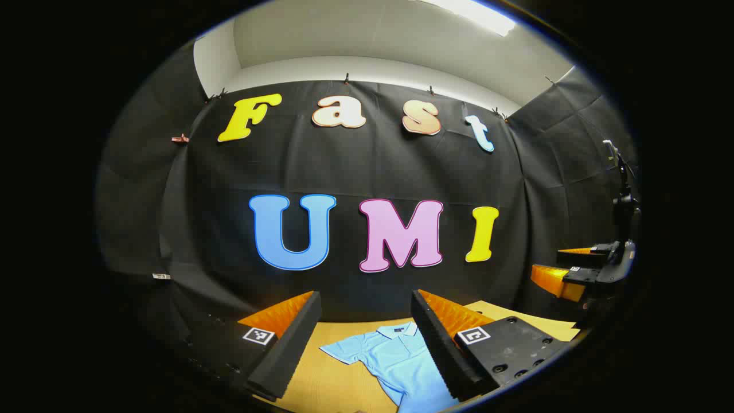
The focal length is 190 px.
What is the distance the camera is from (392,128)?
79.7 cm

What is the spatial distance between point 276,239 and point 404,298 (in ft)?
1.957

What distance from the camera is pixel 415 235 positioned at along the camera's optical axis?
0.705 metres

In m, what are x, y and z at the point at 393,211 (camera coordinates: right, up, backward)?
(0.107, -0.005, -0.704)

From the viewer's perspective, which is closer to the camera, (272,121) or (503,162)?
(272,121)

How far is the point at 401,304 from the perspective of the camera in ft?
2.282

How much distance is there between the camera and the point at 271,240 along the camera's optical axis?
0.623 m

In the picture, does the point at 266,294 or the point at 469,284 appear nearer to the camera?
the point at 266,294

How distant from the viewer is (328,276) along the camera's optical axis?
2.162 feet

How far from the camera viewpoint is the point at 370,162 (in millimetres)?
739

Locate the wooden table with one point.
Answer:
(327, 384)

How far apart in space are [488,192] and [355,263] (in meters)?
0.771

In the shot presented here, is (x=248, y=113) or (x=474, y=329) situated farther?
(x=248, y=113)

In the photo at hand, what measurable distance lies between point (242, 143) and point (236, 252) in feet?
1.815

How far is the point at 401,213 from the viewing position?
28.17 inches

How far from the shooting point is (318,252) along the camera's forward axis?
649mm

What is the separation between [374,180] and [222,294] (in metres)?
0.893

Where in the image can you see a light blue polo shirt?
[390,361]

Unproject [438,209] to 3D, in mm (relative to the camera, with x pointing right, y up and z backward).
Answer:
(311, 5, -732)
